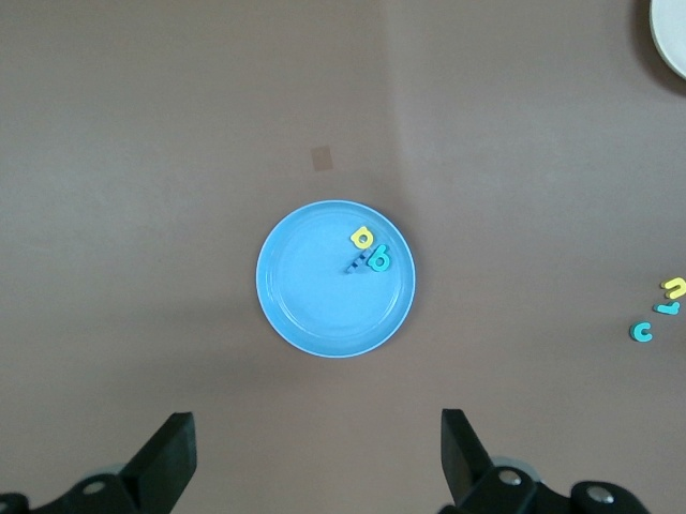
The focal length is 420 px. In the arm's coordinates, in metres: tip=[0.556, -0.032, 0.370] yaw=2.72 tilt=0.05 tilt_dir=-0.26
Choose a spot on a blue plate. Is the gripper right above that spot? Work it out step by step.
Blue plate: pixel (312, 311)
Spot straight below the gripper: (353, 282)
Error right in the image ≈ -0.055 m
Error up in the image ≈ -0.037 m
Image right, in the arm's axes = (cos(yaw), sin(yaw)) = (cos(2.72), sin(2.72)) = (-0.912, 0.409)
Image up, in the arm's axes = (-sin(yaw), cos(yaw)) = (-0.409, -0.912)
Move = error right * image right + error up * image up = -0.055 * (-0.912, 0.409) + (-0.037) * (-0.409, -0.912) = (0.065, 0.011) m
Goal = tip + move = (0.556, -0.032) + (0.065, 0.011) = (0.621, -0.021) m
Distance to move = sqrt(0.065^2 + 0.011^2) = 0.066 m
Lined up (within 0.02 m)? 0.066 >= 0.02, so no
